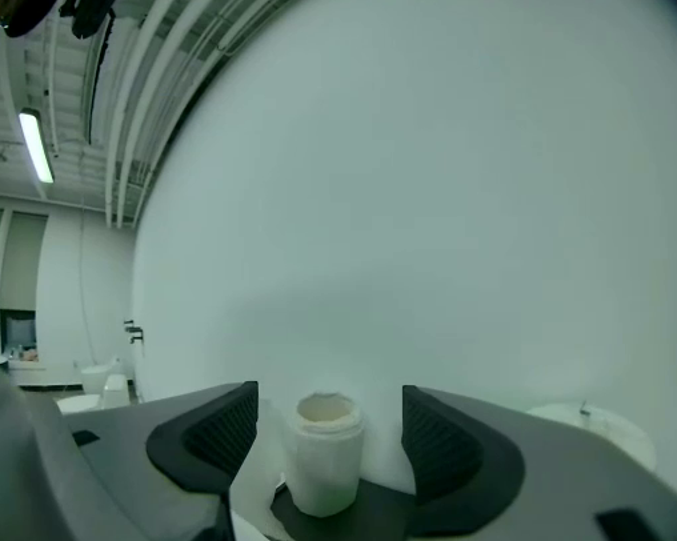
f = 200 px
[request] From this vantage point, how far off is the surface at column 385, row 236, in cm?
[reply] 15.9 centimeters
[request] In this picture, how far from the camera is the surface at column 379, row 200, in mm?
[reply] 165 millimeters
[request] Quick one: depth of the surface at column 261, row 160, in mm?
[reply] 272 millimeters
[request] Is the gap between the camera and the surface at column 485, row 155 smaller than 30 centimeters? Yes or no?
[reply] yes
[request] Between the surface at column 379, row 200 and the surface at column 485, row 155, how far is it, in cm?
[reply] 9.0 centimeters
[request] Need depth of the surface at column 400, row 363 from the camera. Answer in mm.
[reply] 142 millimeters
